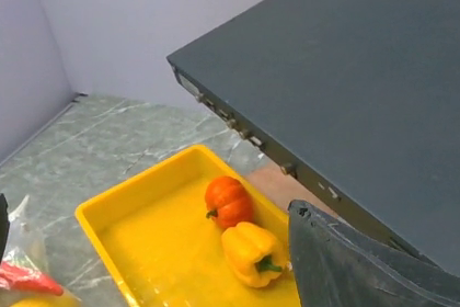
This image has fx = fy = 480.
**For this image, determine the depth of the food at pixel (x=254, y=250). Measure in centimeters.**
The camera is 61.4 centimeters from the food at pixel (x=254, y=250).

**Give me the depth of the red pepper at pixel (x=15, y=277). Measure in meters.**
I'd say 0.592 meters.

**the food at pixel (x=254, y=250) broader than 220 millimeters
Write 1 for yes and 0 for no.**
0

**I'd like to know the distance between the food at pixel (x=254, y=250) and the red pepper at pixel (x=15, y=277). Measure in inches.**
Around 12.0 inches.

